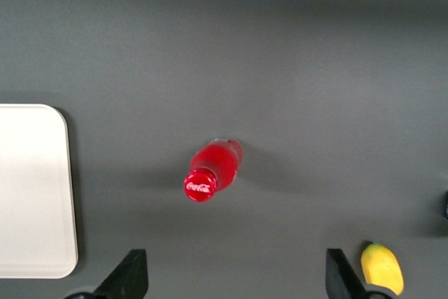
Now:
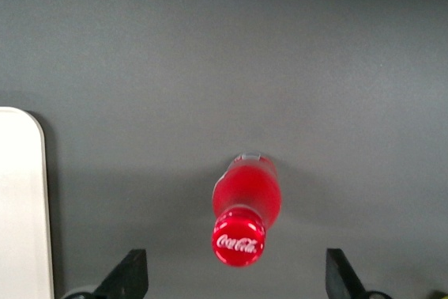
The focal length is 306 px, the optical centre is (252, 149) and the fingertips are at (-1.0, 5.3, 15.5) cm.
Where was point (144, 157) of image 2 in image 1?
[143, 142]
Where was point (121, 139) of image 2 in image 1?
[125, 128]
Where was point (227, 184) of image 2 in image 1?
[198, 156]
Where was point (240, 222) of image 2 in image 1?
[201, 176]
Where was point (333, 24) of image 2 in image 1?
[284, 38]
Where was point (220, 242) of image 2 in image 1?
[188, 186]
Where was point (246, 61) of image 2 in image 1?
[219, 67]
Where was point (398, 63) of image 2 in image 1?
[334, 68]
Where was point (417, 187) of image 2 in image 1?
[350, 162]
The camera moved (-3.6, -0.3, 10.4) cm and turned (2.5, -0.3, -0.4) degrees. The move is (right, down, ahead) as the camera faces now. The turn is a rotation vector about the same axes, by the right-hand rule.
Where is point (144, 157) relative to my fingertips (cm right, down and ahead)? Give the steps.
Match in image 1: (143, 142)
Lens distortion: small
With the camera's turn undone = (143, 142) rotated by (-2.5, 0.3, 0.4) degrees = (145, 155)
Shift in y = 155 − 157 = -2 px, too small to triangulate
Depth ≈ 31.9 cm
Right of the camera = (x − centre x) × depth ÷ focal length = (144 − 252) × 31.9 ÷ 306 = -11.3 cm
Down from the camera = (y − centre y) × depth ÷ focal length = (157 − 149) × 31.9 ÷ 306 = 0.8 cm
Offset = (right, down, depth) − fingertips = (-11.3, 0.8, 31.9) − (-1.0, 5.3, 15.5) = (-10.3, -4.5, 16.4) cm
If I closed now, would that point be between the fingertips? no
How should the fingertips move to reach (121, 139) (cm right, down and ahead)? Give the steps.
Match in image 1: (125, 128)
Lens distortion: small
With the camera's turn undone = (125, 128) rotated by (-2.5, 0.3, 0.4) degrees = (127, 141)
Shift in x = 127 − 121 = 6 px, too small to triangulate
Depth ≈ 31.7 cm
Right of the camera = (x − centre x) × depth ÷ focal length = (121 − 252) × 31.7 ÷ 306 = -13.6 cm
Down from the camera = (y − centre y) × depth ÷ focal length = (139 − 149) × 31.7 ÷ 306 = -1.0 cm
Offset = (right, down, depth) − fingertips = (-13.6, -1.0, 31.7) − (-1.0, 5.3, 15.5) = (-12.6, -6.3, 16.2) cm
If I closed now, would that point be between the fingertips? no
